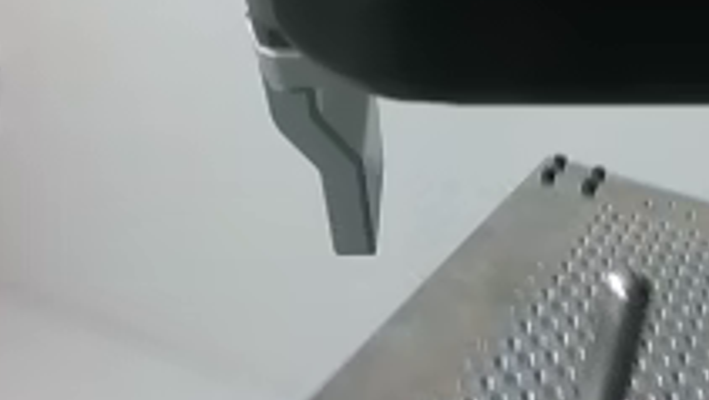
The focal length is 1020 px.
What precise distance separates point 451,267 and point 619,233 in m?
0.14

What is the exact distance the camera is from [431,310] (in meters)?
0.52

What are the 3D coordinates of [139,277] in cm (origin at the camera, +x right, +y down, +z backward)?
(-32.5, 11.8, -162.2)

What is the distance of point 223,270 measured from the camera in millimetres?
1548

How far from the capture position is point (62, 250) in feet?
5.49

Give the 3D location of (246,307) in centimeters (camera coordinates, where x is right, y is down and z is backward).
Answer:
(-15.8, 15.9, -155.1)

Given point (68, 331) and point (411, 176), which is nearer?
point (411, 176)

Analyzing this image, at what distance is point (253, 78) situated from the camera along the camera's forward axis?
1.41 metres

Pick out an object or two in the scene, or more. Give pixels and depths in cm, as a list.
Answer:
- upright post [606, 391]: 24.2 cm

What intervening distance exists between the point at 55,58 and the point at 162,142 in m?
0.20

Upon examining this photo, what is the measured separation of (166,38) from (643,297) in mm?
1287

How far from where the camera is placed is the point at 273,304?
152.7 cm

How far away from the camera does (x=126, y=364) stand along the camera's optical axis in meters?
1.60

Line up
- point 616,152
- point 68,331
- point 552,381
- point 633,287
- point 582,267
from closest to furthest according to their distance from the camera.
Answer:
point 633,287
point 552,381
point 582,267
point 616,152
point 68,331

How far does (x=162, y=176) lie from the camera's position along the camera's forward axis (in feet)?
5.04

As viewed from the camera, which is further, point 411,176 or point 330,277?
point 330,277

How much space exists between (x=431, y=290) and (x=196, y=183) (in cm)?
101.4

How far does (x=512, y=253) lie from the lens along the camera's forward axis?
591 millimetres
